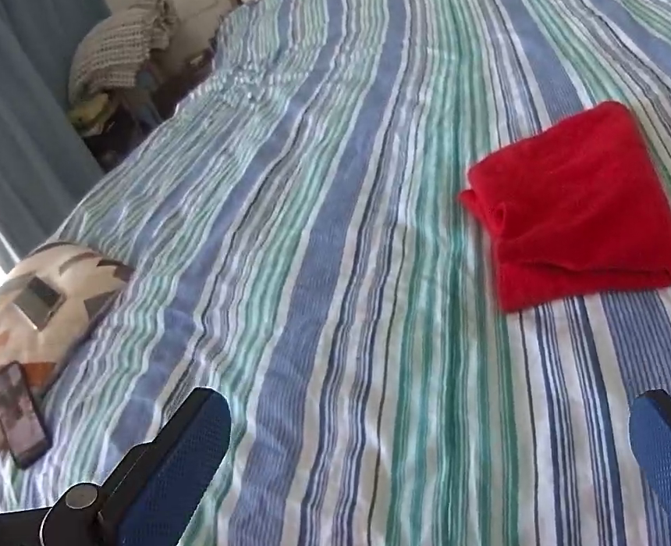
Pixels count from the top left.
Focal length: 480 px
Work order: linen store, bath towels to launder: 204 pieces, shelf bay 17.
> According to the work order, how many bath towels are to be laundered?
204 pieces
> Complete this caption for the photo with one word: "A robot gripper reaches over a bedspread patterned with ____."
Stripes
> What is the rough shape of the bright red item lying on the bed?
Roughly square
> From the camera's point of view, is the striped bed @ (402,173) more than 25 cm away?
Yes.
> Is point (529,163) nearer than 35 cm to the camera or not?
No.
> Which one is deeper in the image, the folded red cloth @ (578,208) or point (548,533)?
The folded red cloth @ (578,208).
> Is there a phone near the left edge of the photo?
Yes, a phone is lying near the left edge.
